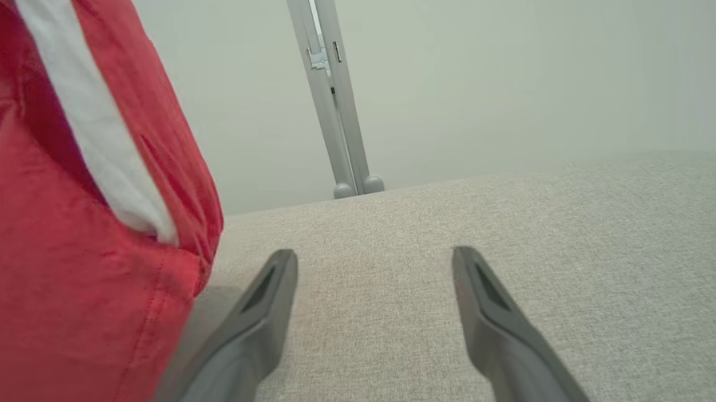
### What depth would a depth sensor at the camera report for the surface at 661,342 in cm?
21.4 cm

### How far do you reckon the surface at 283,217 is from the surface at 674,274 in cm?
35.1 cm

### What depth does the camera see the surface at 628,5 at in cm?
64.6 cm

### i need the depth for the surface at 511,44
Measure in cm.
67.8 cm

